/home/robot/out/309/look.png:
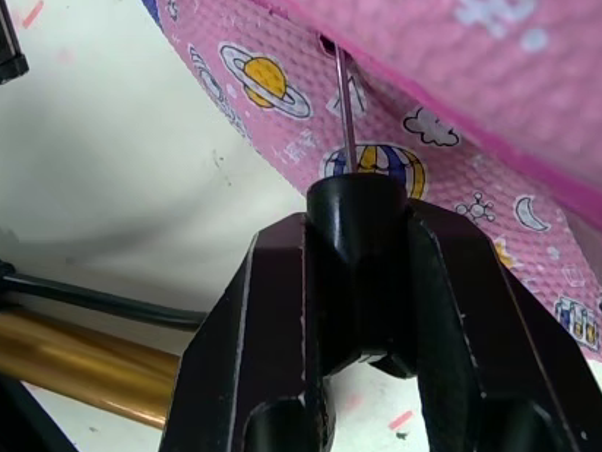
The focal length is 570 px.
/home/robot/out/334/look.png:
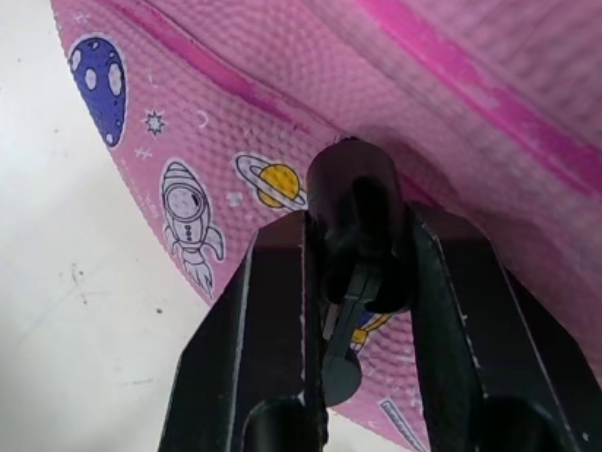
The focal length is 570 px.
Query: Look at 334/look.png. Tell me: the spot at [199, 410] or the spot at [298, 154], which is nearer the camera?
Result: spot at [199, 410]
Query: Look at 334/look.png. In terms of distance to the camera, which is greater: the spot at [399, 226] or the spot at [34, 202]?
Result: spot at [34, 202]
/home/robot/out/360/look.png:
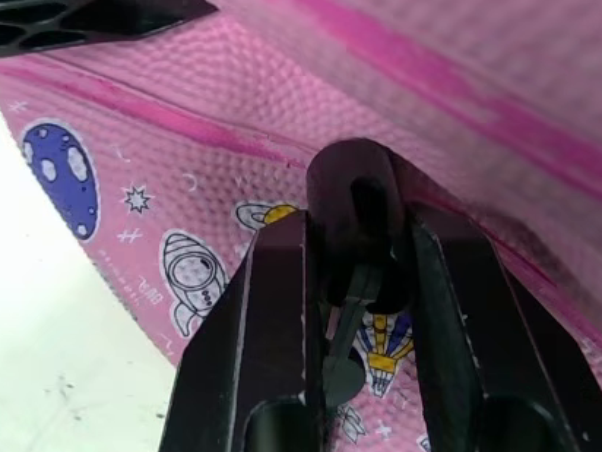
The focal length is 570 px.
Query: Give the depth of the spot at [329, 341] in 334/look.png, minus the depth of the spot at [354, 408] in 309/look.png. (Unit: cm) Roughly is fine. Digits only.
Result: -15
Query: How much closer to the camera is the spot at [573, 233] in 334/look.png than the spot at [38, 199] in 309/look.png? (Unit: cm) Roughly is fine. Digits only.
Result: 19
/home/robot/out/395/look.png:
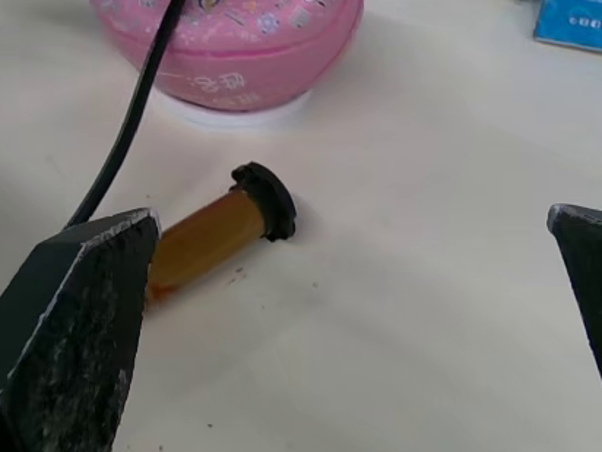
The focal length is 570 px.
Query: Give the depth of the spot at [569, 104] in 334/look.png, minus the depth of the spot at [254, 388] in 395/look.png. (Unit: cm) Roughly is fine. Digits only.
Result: -19
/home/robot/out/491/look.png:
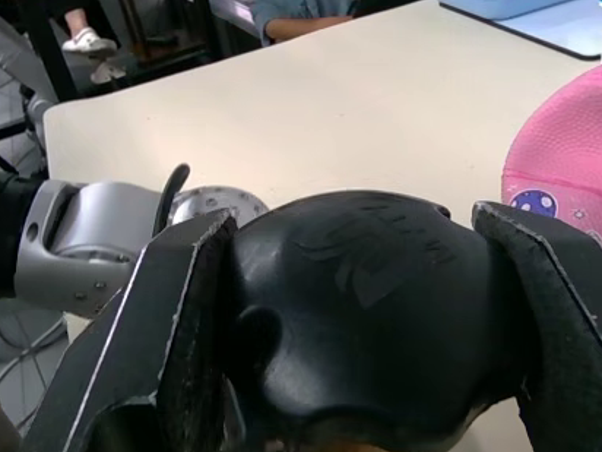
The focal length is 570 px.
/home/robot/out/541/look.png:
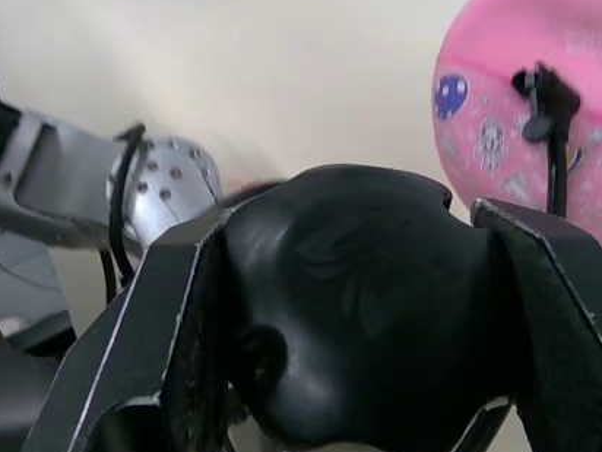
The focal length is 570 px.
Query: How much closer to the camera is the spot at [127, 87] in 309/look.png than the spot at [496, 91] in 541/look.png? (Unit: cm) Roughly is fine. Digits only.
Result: 4
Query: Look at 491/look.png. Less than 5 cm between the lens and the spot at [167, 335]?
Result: no
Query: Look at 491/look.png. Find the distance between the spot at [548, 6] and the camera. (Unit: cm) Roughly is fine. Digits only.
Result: 70
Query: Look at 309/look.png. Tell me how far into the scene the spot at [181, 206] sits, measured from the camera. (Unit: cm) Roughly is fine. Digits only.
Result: 24
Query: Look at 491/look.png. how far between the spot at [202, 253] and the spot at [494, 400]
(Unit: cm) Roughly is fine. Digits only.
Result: 4
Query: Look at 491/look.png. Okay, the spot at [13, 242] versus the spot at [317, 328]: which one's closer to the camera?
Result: spot at [317, 328]
